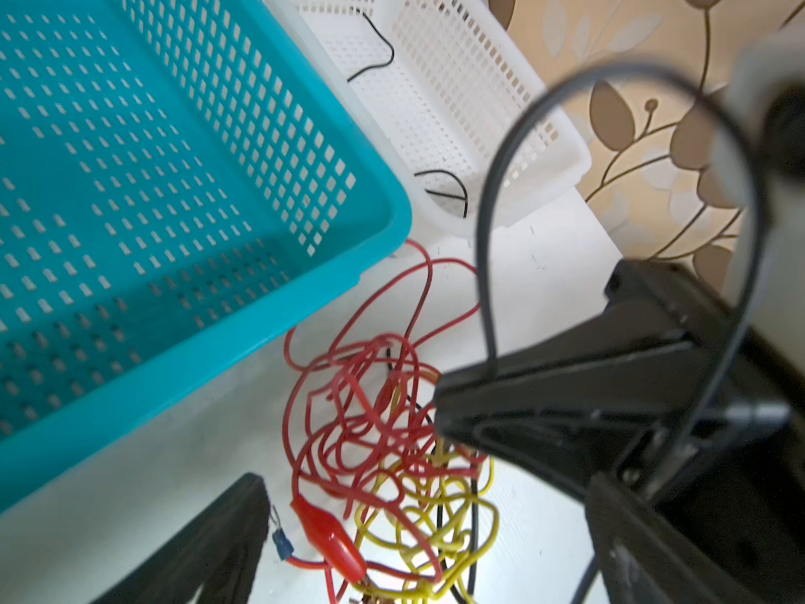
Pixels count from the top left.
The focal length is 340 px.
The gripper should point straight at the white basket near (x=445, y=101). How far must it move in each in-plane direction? You'd go 26 millimeters to the right and 108 millimeters up.
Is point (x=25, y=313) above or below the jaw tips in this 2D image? Point (x=25, y=313) appears above the jaw tips in the 2D image.
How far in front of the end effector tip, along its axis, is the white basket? About 423 millimeters, forward only.
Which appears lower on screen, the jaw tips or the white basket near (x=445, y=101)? In the frame, the jaw tips appear lower than the white basket near (x=445, y=101).
